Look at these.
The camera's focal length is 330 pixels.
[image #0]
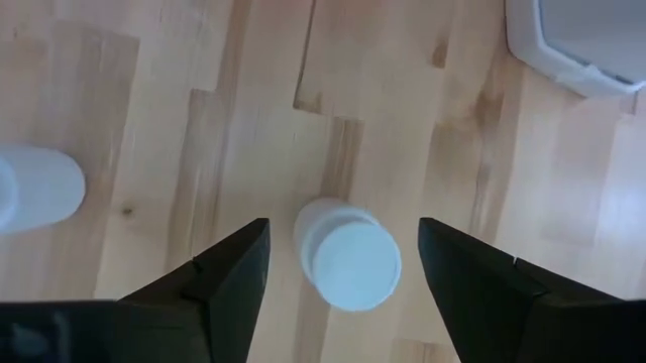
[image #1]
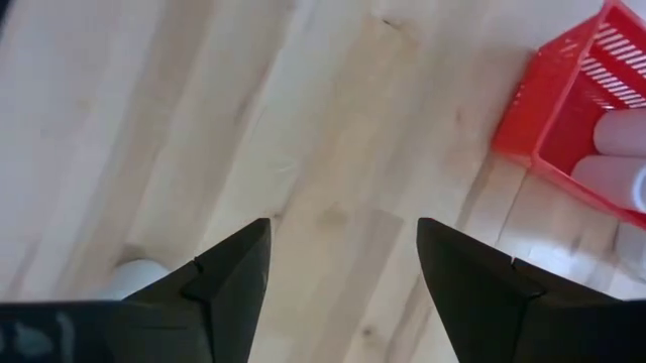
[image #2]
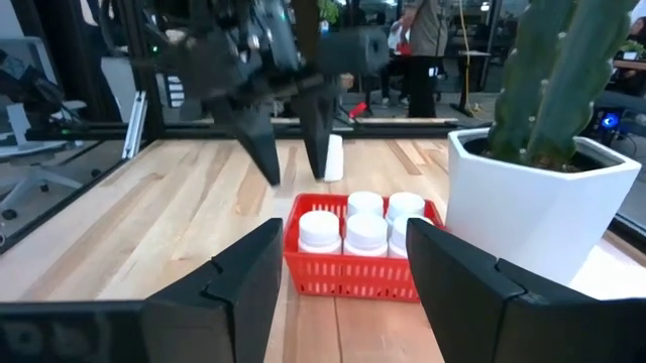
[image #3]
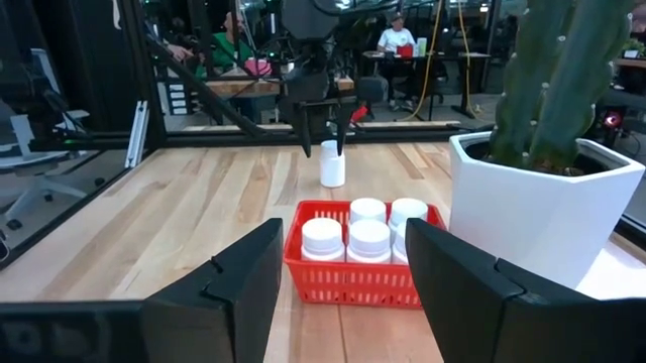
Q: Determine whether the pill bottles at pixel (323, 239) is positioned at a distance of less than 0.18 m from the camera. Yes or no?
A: no
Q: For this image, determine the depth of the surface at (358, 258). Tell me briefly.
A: Maybe 0.279 m.
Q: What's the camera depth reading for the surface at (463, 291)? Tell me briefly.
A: Its depth is about 0.075 m.
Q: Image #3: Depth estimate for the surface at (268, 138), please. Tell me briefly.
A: 0.746 m or so.
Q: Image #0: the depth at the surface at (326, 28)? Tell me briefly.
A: 0.190 m.
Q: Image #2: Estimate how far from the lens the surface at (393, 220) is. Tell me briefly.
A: The surface at (393, 220) sits about 0.302 m away.
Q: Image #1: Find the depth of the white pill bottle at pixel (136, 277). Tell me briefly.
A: That's 0.193 m.
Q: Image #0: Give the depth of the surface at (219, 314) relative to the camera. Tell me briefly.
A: Estimated at 0.063 m.
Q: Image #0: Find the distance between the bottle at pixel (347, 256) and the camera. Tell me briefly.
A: Around 0.122 m.
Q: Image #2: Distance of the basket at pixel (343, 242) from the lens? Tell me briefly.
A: Looks like 0.294 m.
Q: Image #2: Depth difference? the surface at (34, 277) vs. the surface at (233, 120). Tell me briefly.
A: The surface at (34, 277) is 0.068 m farther back.
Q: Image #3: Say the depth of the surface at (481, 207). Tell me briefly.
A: Around 0.271 m.
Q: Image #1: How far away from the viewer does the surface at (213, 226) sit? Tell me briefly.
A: It's 0.222 m away.
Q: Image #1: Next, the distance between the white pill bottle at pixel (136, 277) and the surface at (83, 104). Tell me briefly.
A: Estimated: 0.108 m.
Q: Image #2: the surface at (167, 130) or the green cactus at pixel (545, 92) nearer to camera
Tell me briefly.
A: I'd say the green cactus at pixel (545, 92).
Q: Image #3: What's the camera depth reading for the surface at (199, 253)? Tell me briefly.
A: Estimated at 0.380 m.
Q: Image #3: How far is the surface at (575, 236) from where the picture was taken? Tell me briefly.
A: The depth is 0.251 m.
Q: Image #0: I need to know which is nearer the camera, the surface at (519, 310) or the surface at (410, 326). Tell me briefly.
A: The surface at (519, 310), by the look of it.
